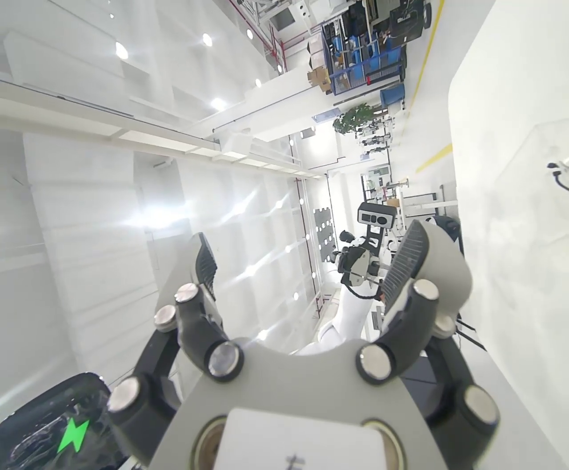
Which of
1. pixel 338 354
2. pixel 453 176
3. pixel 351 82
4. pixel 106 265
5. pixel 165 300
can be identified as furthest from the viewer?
pixel 351 82

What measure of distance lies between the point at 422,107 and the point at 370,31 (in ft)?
4.82

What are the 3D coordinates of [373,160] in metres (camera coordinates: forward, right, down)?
(6.626, 2.397, -1.984)

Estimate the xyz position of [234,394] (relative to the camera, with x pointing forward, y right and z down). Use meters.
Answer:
(0.052, -0.018, 0.046)

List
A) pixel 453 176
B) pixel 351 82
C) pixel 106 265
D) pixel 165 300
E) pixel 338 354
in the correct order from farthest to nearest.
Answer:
pixel 351 82 → pixel 106 265 → pixel 453 176 → pixel 165 300 → pixel 338 354

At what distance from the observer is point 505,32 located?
25.4 cm

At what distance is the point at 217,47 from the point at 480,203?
6.89 meters

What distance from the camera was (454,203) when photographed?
7.751 ft

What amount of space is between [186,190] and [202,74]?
2.84 m

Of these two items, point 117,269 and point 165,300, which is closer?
point 165,300

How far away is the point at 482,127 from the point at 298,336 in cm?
797.9

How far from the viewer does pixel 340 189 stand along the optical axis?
23.821 feet

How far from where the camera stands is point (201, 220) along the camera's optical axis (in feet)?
17.89

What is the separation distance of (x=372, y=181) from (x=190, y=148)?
5356 mm

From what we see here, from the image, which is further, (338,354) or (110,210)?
(110,210)

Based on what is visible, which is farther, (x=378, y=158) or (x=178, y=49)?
(x=378, y=158)

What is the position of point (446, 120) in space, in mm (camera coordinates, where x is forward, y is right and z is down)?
(2478, 1805, -1235)

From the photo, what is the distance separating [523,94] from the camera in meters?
0.24

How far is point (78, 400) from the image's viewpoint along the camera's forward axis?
42.6cm

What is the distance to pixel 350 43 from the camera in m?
3.88

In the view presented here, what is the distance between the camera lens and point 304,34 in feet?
19.12

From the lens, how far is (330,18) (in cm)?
366.0

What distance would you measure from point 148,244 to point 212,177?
2.40m
